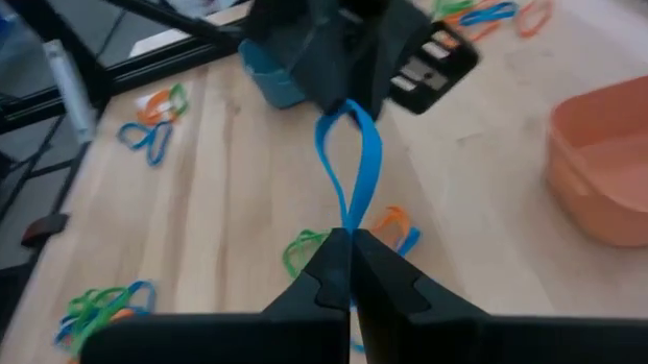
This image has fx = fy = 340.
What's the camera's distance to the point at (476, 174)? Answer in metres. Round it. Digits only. 0.29
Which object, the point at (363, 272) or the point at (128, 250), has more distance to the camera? point at (128, 250)
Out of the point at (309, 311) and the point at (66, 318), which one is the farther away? point at (66, 318)
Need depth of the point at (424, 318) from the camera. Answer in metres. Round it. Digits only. 0.06
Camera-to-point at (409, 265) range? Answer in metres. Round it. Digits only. 0.08
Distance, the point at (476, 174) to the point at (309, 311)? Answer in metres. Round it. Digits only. 0.27
